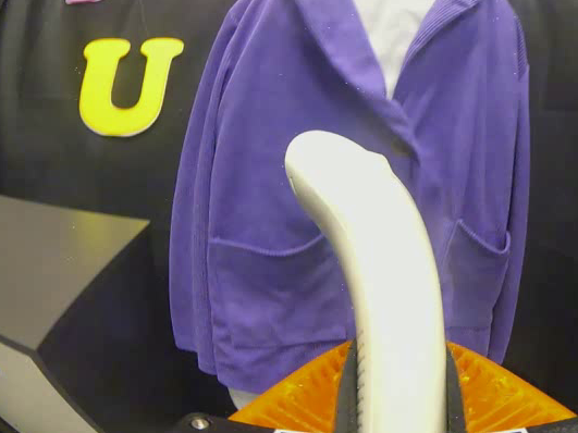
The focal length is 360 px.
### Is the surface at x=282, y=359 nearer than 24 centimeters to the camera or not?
no

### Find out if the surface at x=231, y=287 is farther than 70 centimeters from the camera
no

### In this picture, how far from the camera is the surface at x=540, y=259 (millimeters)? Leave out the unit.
767

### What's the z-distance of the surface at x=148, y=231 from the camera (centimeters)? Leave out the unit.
50.4

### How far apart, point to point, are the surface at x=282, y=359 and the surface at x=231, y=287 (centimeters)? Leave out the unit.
11.2

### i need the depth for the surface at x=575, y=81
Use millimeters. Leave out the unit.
606

